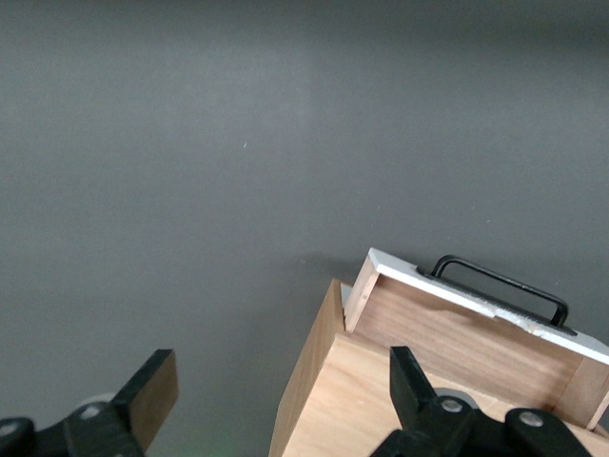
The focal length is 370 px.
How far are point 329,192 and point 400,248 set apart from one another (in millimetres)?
144

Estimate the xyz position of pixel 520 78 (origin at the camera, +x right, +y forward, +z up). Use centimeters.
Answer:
(30.8, 52.8, 22.3)

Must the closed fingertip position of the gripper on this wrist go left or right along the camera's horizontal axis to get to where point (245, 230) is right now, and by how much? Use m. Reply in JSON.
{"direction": "left", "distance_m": 0.090}

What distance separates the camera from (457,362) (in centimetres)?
48.5

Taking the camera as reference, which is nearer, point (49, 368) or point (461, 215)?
point (461, 215)

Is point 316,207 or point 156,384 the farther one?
point 316,207

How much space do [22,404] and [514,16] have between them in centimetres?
104.3

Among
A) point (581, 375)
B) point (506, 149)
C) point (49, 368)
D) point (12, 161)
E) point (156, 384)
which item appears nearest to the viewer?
point (156, 384)

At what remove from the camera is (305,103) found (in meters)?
0.549

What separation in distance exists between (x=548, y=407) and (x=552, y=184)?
32.1 centimetres

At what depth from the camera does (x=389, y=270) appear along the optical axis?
0.396 metres

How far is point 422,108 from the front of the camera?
1.781 feet

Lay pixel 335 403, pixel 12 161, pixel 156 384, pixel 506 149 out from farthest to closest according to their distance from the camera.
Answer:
pixel 12 161 → pixel 506 149 → pixel 335 403 → pixel 156 384

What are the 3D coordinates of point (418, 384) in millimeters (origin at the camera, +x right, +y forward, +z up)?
(36, 119, -49)

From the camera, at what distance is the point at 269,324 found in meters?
0.625

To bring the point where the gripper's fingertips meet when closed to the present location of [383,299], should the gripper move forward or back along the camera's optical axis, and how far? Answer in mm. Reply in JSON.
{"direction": "forward", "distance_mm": 303}

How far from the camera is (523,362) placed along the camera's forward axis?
48.6 cm

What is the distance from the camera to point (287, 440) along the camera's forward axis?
43.1cm

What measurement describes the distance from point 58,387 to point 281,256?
0.486 metres

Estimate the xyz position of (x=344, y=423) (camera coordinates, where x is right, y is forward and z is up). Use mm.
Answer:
(43, 418, -217)

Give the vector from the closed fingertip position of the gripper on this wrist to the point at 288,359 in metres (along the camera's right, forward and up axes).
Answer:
(-0.022, 0.472, -0.157)

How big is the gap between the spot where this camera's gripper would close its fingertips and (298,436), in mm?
315

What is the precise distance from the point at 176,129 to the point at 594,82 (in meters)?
0.617

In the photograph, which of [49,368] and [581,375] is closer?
[581,375]

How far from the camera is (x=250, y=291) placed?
2.019ft

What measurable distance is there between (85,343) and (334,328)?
49.1 cm

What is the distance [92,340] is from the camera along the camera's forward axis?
648mm
